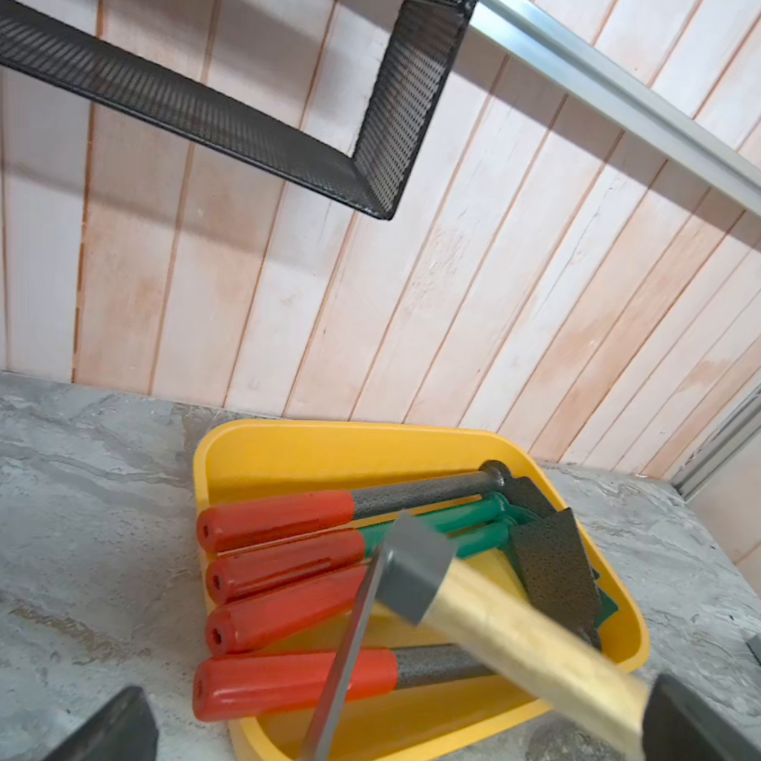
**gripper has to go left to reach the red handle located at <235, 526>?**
yes

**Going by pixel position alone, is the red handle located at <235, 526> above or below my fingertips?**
above

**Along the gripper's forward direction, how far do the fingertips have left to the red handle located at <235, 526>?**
around 17.1cm

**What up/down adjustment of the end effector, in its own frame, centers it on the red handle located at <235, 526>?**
9.6cm down

